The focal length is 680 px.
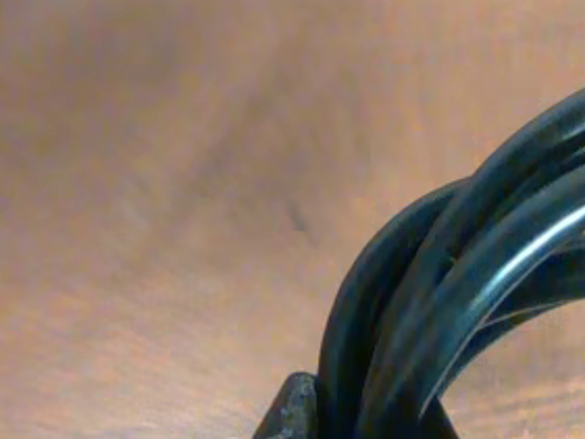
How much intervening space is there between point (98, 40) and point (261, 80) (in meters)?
0.080

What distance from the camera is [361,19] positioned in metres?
0.263

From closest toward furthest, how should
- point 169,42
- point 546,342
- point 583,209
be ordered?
point 583,209 < point 546,342 < point 169,42

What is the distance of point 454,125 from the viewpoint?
0.813 feet

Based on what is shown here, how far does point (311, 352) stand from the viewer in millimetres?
261

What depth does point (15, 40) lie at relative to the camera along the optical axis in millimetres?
318

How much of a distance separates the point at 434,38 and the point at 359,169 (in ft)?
0.191

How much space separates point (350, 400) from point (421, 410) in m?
0.017

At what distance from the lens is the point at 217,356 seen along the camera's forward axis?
27.4 centimetres

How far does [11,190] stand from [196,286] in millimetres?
100

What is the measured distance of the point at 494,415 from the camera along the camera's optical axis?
23.6 centimetres

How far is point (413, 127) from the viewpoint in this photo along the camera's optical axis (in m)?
0.253

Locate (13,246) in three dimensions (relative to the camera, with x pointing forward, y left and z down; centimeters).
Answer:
(31.0, 11.9, 1.1)

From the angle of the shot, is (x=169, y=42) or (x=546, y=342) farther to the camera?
(x=169, y=42)

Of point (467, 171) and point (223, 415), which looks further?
point (223, 415)

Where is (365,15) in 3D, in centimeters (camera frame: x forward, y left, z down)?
(26.3, -2.9, -8.1)

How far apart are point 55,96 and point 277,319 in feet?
0.466

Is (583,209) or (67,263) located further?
(67,263)

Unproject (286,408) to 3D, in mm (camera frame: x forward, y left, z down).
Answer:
(83, 0, 22)

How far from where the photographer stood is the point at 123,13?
0.300 meters

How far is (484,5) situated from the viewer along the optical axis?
0.247 meters

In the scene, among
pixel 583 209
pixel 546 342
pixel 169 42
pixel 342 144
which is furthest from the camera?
pixel 169 42

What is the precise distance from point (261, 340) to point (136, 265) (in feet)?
0.205
